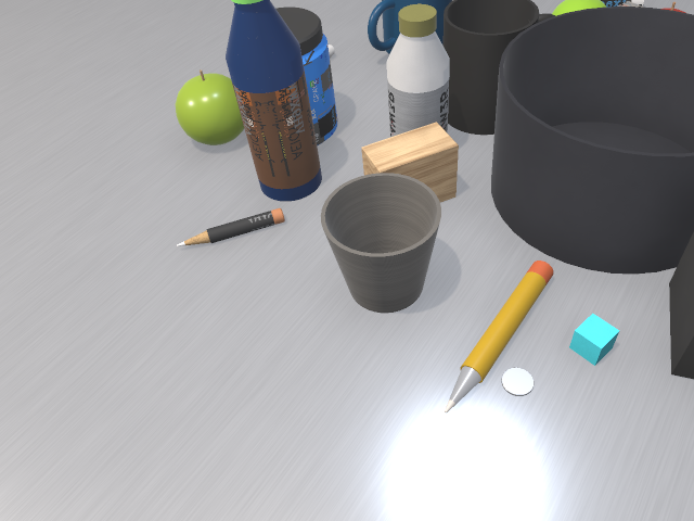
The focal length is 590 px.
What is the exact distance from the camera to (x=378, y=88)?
0.653 metres

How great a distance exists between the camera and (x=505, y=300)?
1.459ft

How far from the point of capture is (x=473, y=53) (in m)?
0.522

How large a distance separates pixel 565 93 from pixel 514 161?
152 mm

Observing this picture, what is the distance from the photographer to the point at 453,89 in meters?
0.563

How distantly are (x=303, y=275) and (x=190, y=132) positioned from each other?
0.672ft

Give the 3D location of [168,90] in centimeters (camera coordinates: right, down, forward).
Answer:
(-20.6, -19.6, 69.2)

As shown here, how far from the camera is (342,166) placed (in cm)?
56.9

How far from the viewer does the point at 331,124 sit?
586mm

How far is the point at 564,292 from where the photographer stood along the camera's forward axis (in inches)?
17.48

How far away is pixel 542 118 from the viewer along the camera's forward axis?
56.2 cm

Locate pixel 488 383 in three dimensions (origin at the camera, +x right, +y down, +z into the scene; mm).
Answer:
(96, 83, 400)

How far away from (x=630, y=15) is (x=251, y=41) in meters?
0.317

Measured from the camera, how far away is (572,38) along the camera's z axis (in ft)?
1.671

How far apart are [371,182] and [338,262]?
66 millimetres

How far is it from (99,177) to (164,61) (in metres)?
0.219

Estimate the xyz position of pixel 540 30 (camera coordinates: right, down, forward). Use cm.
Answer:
(16.1, -19.1, 49.1)
